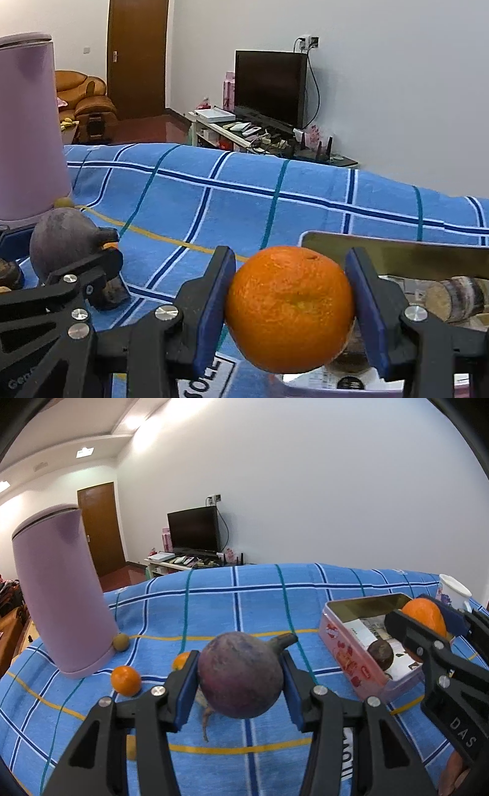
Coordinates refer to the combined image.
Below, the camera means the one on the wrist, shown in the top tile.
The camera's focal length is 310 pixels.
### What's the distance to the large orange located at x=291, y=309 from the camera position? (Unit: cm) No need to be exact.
Somewhere near 9 centimeters.

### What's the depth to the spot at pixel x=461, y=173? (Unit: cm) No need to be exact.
Somewhere near 104 centimeters.

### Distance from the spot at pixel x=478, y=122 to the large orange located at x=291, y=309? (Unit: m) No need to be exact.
The distance is about 1.27 meters.

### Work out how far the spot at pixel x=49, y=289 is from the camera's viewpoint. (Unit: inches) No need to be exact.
The spot at pixel x=49, y=289 sits about 4 inches away.

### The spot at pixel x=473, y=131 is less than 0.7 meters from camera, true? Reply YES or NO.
NO.

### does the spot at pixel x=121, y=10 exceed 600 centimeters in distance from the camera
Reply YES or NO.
NO.

